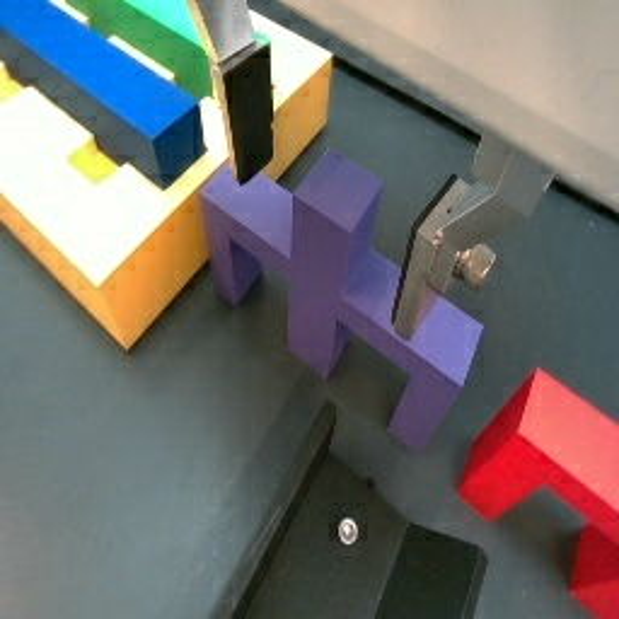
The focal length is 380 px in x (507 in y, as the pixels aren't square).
Q: How far into the scene is the spot at pixel (230, 523), counting from the camera? [centimeters] Roughly is fine.
A: 20cm.
Q: Give me the range from the camera to the spot at pixel (71, 158). [centimeters] Roughly is fine.
A: 24cm.
Q: Which is nearer to the camera, would you say: the spot at pixel (240, 216) or the spot at pixel (581, 395)?
A: The spot at pixel (240, 216).
Q: Which sits further from the lens, the spot at pixel (189, 204) or the spot at pixel (559, 47)?
A: The spot at pixel (189, 204).
Q: Quick one: depth of the spot at pixel (129, 267)? [centimeters] Roughly is fine.
A: 21cm.
